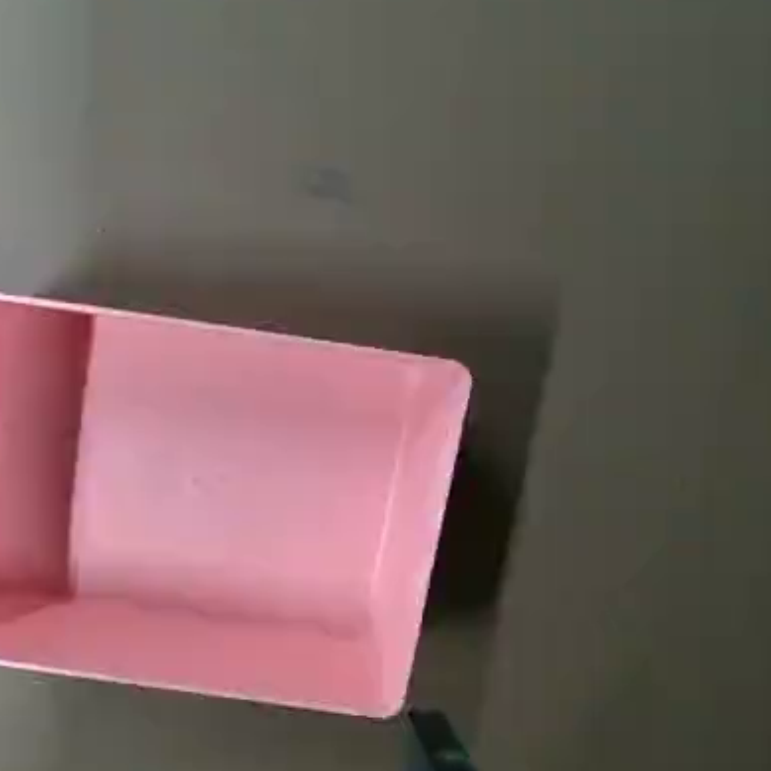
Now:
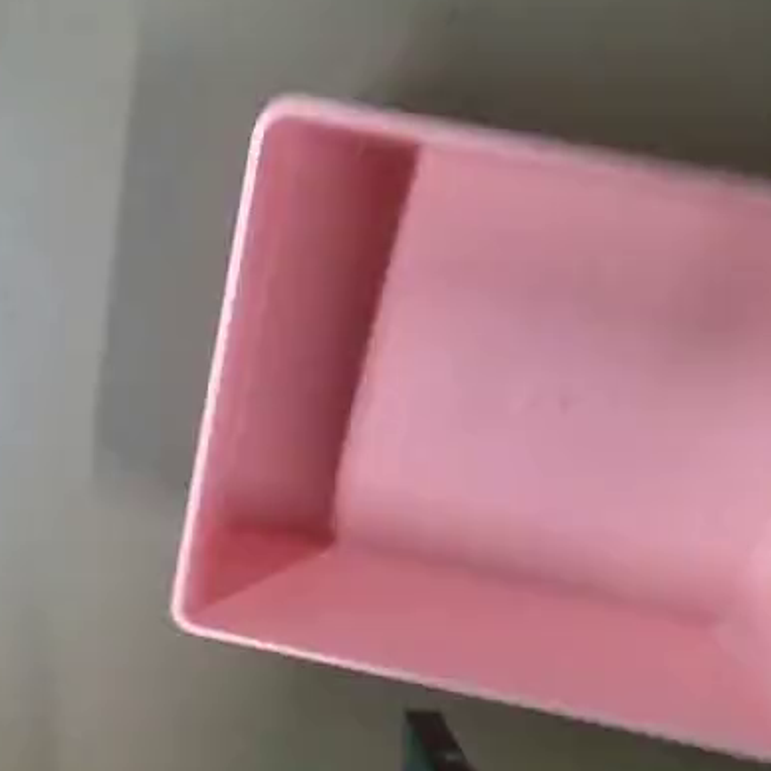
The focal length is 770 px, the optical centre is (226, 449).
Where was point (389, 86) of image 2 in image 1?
[73, 273]
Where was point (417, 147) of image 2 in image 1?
[87, 313]
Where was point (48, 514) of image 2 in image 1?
out of view
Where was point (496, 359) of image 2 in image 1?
[168, 453]
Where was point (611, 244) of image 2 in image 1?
[230, 371]
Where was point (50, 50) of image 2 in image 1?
out of view
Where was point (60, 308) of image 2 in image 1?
out of view
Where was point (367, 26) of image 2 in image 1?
[54, 238]
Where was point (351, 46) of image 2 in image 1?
[46, 250]
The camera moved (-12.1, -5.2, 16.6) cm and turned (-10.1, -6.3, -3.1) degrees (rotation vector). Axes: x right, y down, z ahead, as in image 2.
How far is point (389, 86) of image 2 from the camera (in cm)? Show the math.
Same point in image 1: (73, 273)
Lens distortion: small
With the camera's turn undone = (73, 273) rotated by (10.1, 6.3, 3.1) degrees = (167, 120)
Parallax in x = 167 - 389 = -222 px
Pixels from centre = 167 - 226 = -59 px
Depth = (focal length * move right - pixels from centre * move ahead) / parallax = (770 * (-12.1) - (-59) * 16.6) / (-222) = (-9317 - (-979.4)) / (-222) = -8337.6 / (-222) = 37.6 cm
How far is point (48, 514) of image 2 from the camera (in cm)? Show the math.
Same point in image 1: out of view, so can't triangulate
Depth: about 48.7 cm
